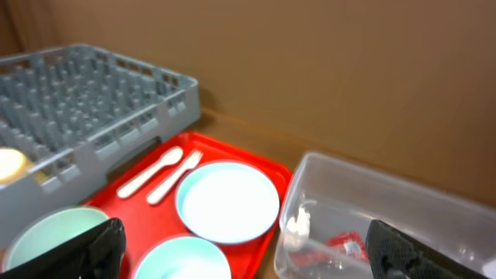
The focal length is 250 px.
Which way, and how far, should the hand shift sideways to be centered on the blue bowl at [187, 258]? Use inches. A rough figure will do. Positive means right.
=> -3
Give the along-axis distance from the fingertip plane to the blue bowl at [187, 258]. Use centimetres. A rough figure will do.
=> 18
